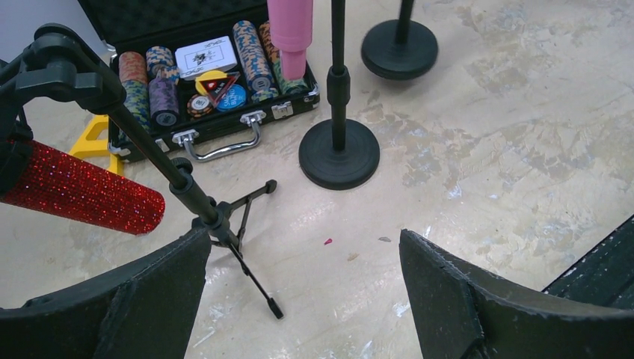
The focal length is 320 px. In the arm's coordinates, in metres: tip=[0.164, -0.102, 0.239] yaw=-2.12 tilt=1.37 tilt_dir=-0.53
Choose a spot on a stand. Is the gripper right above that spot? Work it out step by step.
Stand: pixel (399, 48)
Going straight down, the gripper lands at: (329, 311)
Error right in the picture ≈ 0.108 m
Error up in the picture ≈ 0.338 m
Picture right, in the arm's axes = (cos(yaw), sin(yaw)) = (cos(-2.12), sin(-2.12)) = (-0.522, -0.853)
Picture up, in the arm's axes = (-sin(yaw), cos(yaw)) = (0.853, -0.522)
Move = error right × picture right + error up × picture up = 0.108 × (-0.522, -0.853) + 0.338 × (0.853, -0.522) = (0.232, -0.269) m
Goal = tip + move = (0.164, -0.102) + (0.232, -0.269) = (0.396, -0.371) m
Distance to move = √(0.232² + (-0.269)²) = 0.355 m
Lined up (within 0.02 m)? 0.355 ≥ 0.02, so no
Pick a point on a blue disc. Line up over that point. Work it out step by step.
Blue disc: pixel (234, 99)
Going straight down, the gripper lands at: (329, 311)
Error right in the picture ≈ -0.137 m
Error up in the picture ≈ 0.296 m
Picture right, in the arm's axes = (cos(yaw), sin(yaw)) = (cos(-2.12), sin(-2.12)) = (-0.522, -0.853)
Picture up, in the arm's axes = (-sin(yaw), cos(yaw)) = (0.853, -0.522)
Move = error right × picture right + error up × picture up = -0.137 × (-0.522, -0.853) + 0.296 × (0.853, -0.522) = (0.324, -0.038) m
Goal = tip + move = (0.164, -0.102) + (0.324, -0.038) = (0.488, -0.140) m
Distance to move = √(0.324² + (-0.038)²) = 0.326 m
Lined up before moving (within 0.02 m)? 0.326 ≥ 0.02, so no
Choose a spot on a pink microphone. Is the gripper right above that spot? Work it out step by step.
Pink microphone: pixel (297, 37)
Going straight down, the gripper lands at: (329, 311)
Error right in the picture ≈ -0.009 m
Error up in the picture ≈ 0.157 m
Picture right, in the arm's axes = (cos(yaw), sin(yaw)) = (cos(-2.12), sin(-2.12)) = (-0.522, -0.853)
Picture up, in the arm's axes = (-sin(yaw), cos(yaw)) = (0.853, -0.522)
Move = error right × picture right + error up × picture up = -0.009 × (-0.522, -0.853) + 0.157 × (0.853, -0.522) = (0.139, -0.074) m
Goal = tip + move = (0.164, -0.102) + (0.139, -0.074) = (0.303, -0.176) m
Distance to move = √(0.139² + (-0.074)²) = 0.157 m
Lined up (within 0.02 m)? 0.157 ≥ 0.02, so no
